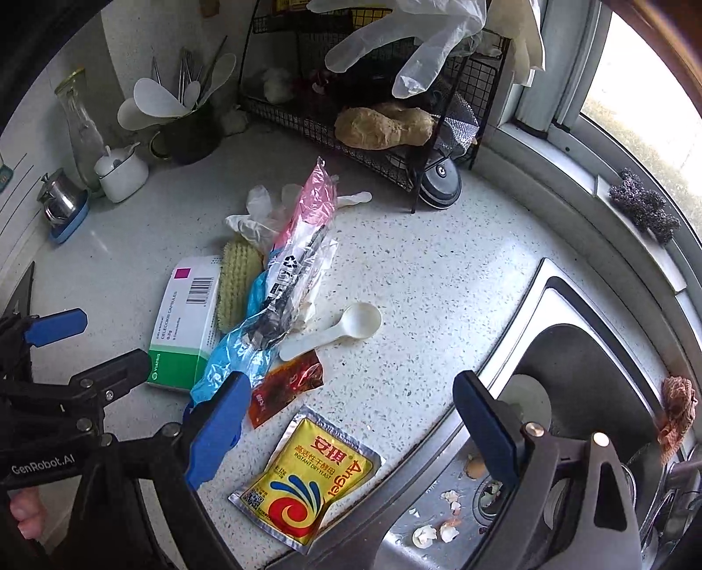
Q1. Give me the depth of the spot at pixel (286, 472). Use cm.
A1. That's 15.2 cm.

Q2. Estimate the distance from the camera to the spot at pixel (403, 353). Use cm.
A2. About 20.3 cm from the camera.

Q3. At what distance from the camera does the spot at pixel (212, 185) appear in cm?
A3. About 29.9 cm from the camera.

